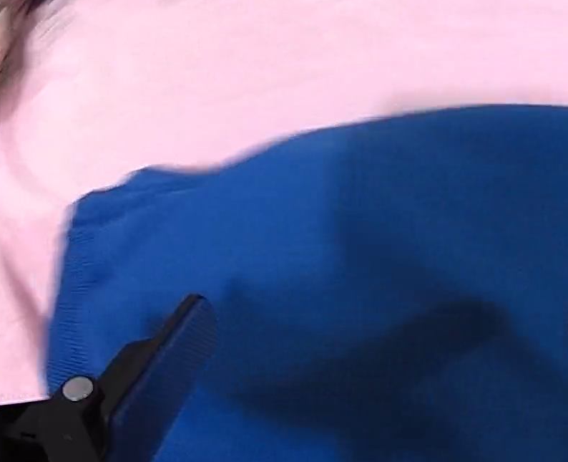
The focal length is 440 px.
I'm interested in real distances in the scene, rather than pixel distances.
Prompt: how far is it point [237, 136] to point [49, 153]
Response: 16.1cm

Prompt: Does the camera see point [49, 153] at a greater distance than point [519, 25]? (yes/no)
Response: yes

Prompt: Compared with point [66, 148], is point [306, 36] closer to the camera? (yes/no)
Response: yes

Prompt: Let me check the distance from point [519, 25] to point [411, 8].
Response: 6.0cm

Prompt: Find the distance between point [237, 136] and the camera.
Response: 22.7cm

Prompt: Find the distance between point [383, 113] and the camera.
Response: 19.9cm

